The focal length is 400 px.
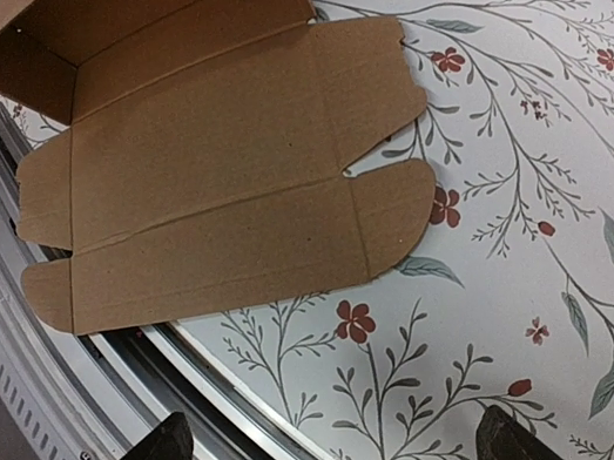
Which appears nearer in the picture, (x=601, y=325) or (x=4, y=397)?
(x=601, y=325)

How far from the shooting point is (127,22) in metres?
0.22

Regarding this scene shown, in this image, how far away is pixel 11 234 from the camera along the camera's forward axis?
24.4 centimetres

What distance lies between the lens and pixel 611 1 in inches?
6.00

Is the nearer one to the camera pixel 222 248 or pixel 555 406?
pixel 555 406

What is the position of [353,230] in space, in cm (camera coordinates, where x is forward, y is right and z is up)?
(17.3, 2.0, 0.0)

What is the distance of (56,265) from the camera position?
0.22 metres

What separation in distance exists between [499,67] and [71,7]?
0.805ft

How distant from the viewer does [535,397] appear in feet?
0.47

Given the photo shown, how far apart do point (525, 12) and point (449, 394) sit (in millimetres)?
194

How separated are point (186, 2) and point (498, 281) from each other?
238mm

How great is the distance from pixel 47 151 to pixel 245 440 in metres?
0.22

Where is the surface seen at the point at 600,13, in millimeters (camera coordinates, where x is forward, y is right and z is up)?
(154, 158, 119)

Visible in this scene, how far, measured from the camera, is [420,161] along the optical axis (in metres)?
0.17

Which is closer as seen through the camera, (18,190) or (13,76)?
(13,76)

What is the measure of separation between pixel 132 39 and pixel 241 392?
229mm

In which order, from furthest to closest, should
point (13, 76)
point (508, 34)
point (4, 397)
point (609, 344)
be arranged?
1. point (4, 397)
2. point (13, 76)
3. point (508, 34)
4. point (609, 344)

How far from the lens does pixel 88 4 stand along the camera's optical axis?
19.3 cm

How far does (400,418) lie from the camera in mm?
159

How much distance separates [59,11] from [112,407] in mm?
238

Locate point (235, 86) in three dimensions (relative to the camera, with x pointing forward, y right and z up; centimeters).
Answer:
(20.3, -3.9, 7.7)

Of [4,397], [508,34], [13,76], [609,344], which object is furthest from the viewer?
[4,397]

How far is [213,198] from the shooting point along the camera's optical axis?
19.6 centimetres
